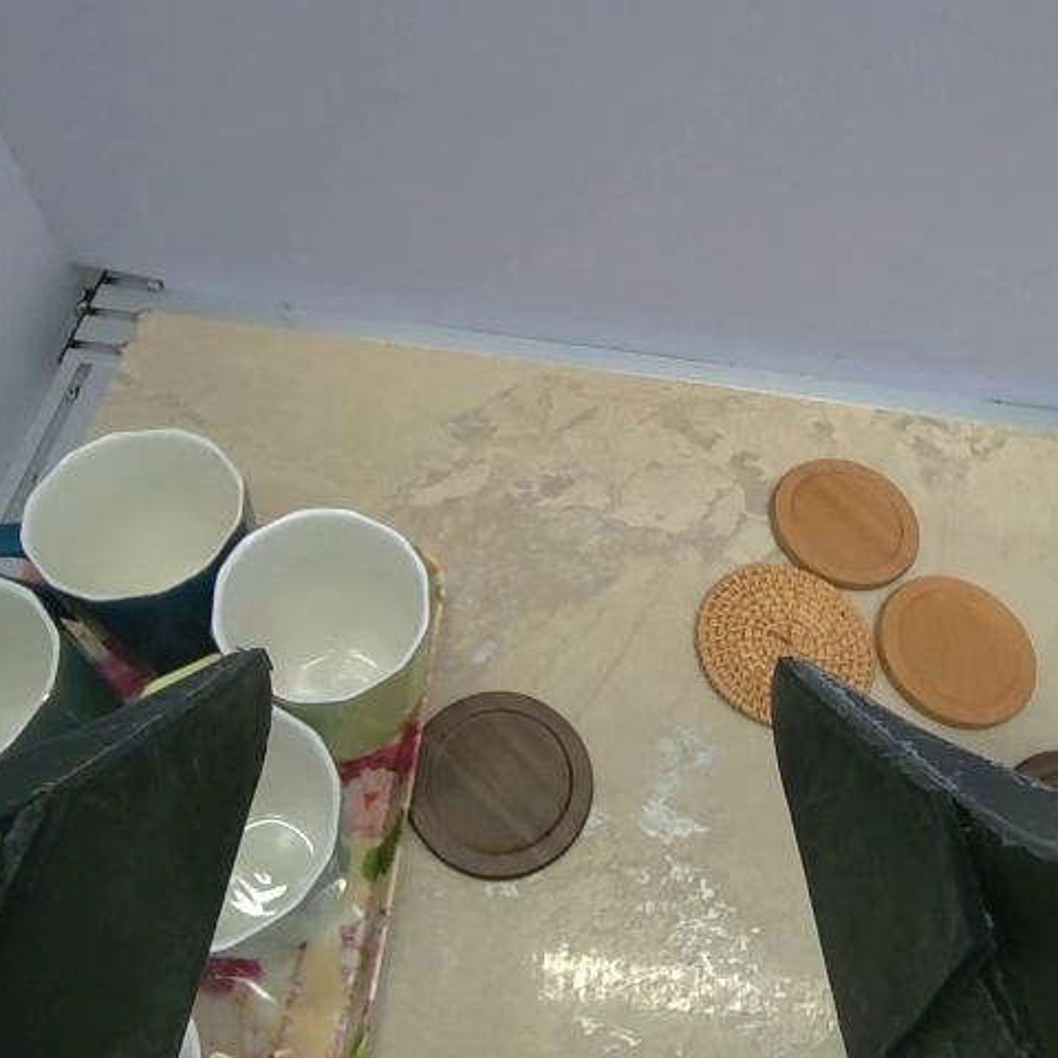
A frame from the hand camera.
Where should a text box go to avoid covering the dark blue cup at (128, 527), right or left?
Right.
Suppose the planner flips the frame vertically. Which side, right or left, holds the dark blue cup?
Left.
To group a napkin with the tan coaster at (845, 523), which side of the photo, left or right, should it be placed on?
Right.
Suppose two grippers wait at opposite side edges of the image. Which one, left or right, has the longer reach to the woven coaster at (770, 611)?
Left.
